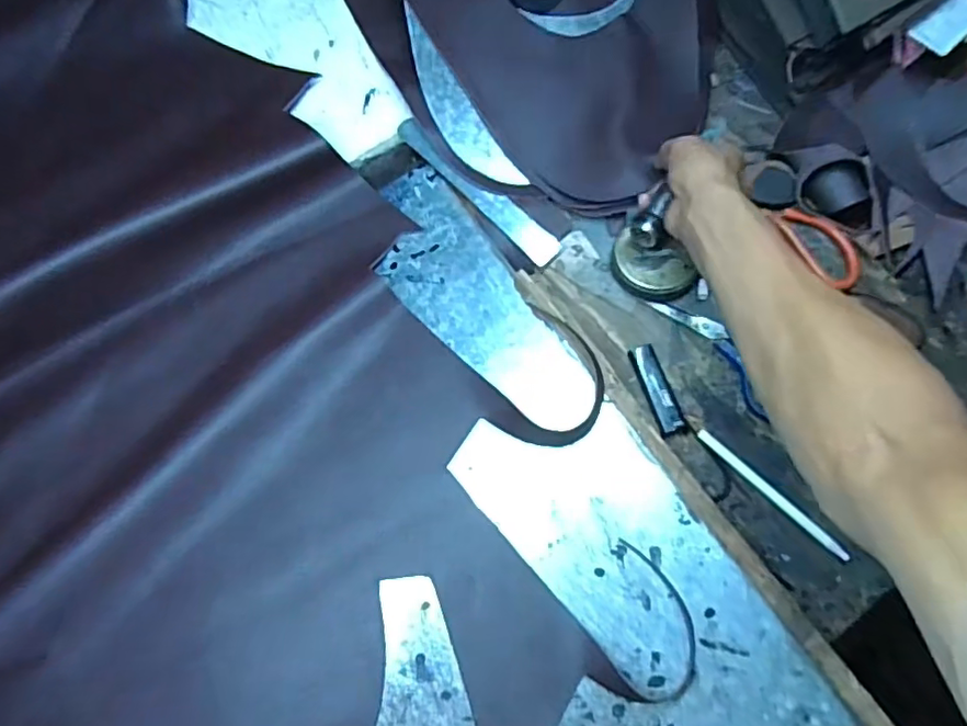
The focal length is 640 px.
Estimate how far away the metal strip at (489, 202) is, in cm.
60.2
